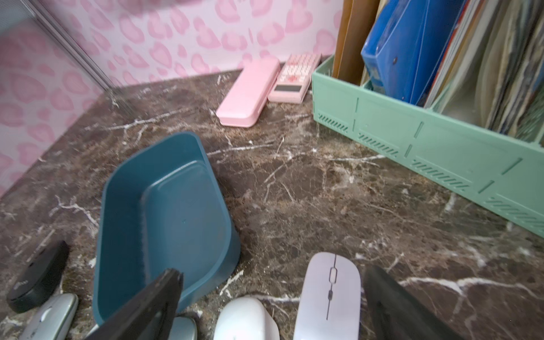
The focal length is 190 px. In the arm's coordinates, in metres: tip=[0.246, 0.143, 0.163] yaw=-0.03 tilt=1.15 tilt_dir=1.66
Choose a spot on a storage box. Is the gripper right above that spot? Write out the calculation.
Storage box: pixel (490, 167)
Where the gripper would land: (302, 307)
Error right in the picture ≈ 0.205 m
Error up in the picture ≈ 0.106 m
Picture right, in the arm's axes = (cos(yaw), sin(yaw)) = (cos(-0.03), sin(-0.03)) = (1.000, -0.030)
Picture up, in the arm's axes = (-sin(yaw), cos(yaw)) = (0.030, 1.000)
Move = error right · picture right + error up · picture up = 0.205 · (1.000, -0.030) + 0.106 · (0.030, 1.000) = (0.208, 0.100) m
Goal = tip + move = (0.246, 0.143) + (0.208, 0.100) = (0.454, 0.243) m
Length of the move = √(0.208² + 0.100²) = 0.231 m
Lined up (within 0.02 m)? 0.231 ≥ 0.02, so no
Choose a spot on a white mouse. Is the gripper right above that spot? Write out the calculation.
White mouse: pixel (329, 306)
Where the gripper would land: (302, 307)
Error right in the picture ≈ 0.028 m
Error up in the picture ≈ 0.001 m
Picture right, in the arm's axes = (cos(yaw), sin(yaw)) = (cos(-0.03), sin(-0.03)) = (1.000, -0.030)
Picture up, in the arm's axes = (-sin(yaw), cos(yaw)) = (0.030, 1.000)
Move = error right · picture right + error up · picture up = 0.028 · (1.000, -0.030) + 0.001 · (0.030, 1.000) = (0.028, 0.000) m
Goal = tip + move = (0.246, 0.143) + (0.028, 0.000) = (0.274, 0.143) m
Length of the move = √(0.028² + 0.000²) = 0.028 m
Lined up (within 0.02 m)? 0.028 ≥ 0.02, so no
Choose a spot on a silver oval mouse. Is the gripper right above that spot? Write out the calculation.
Silver oval mouse: pixel (50, 323)
Where the gripper would land: (302, 307)
Error right in the picture ≈ -0.328 m
Error up in the picture ≈ -0.015 m
Picture right, in the arm's axes = (cos(yaw), sin(yaw)) = (cos(-0.03), sin(-0.03)) = (1.000, -0.030)
Picture up, in the arm's axes = (-sin(yaw), cos(yaw)) = (0.030, 1.000)
Move = error right · picture right + error up · picture up = -0.328 · (1.000, -0.030) + (-0.015) · (0.030, 1.000) = (-0.328, -0.005) m
Goal = tip + move = (0.246, 0.143) + (-0.328, -0.005) = (-0.082, 0.138) m
Length of the move = √((-0.328)² + (-0.005)²) = 0.328 m
Lined up (within 0.02 m)? 0.328 ≥ 0.02, so no
